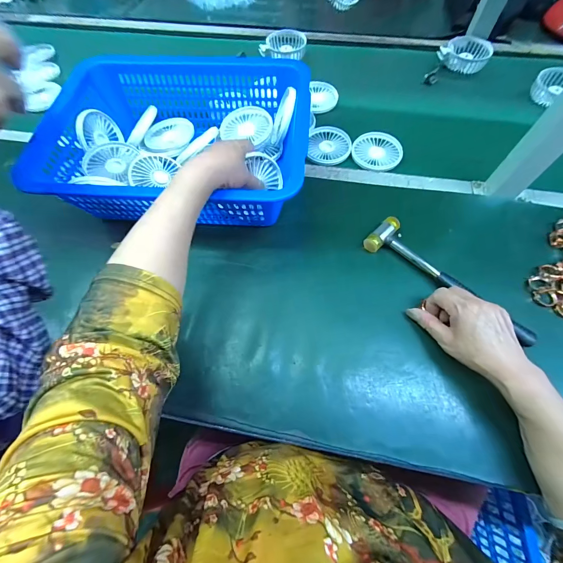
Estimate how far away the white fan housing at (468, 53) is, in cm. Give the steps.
Endpoints: (436, 54), (493, 54)
Real span ≈ 12.0 cm
Span in pixels = 493 − 436 = 57 px
Focal length ≈ 290 px
Distance from the camera = focal length × real span ÷ span in pixels = 290 × 12.0 ÷ 57 = 61.1 cm
